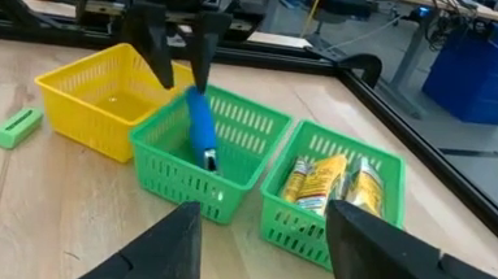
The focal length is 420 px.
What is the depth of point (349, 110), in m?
0.645
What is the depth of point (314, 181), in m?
0.373
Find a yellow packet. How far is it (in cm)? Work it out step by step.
Location: (323, 182)
Opposite edges: (309, 175), (340, 189)
Span in the image = sqrt((340 - 309)**2 + (189 - 175)**2) = 34 px
True span ~ 2.9 cm
Distance from the camera = focal length * true span / span in the image = 420 * 2.9 / 34 = 35.8 cm
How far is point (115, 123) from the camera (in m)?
0.379
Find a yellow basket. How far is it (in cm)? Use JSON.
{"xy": [104, 92], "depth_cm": 49.1}
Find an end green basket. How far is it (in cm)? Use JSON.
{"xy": [251, 127], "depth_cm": 46.8}
